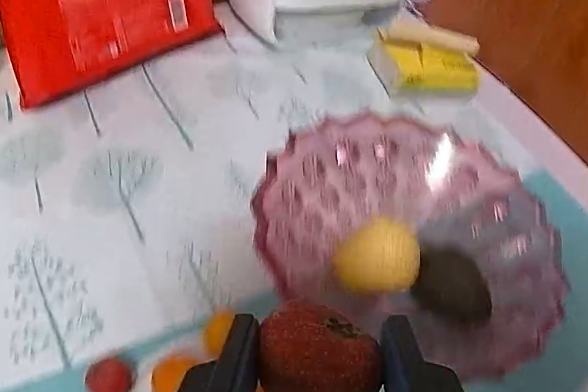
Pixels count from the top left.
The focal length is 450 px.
(1) Verify: width of the yellow fruit seen at (x=379, y=259) > 40mm? Yes or no?
Solution: yes
(2) Which has more distance from the camera: the pink bowl or the yellow fruit seen at (x=379, y=259)?
Solution: pink bowl
(3) Please tell me the depth of the small red fruit seen at (x=317, y=365) as seen from the camera. Report lengths in mm. Digits only.
Solution: 102
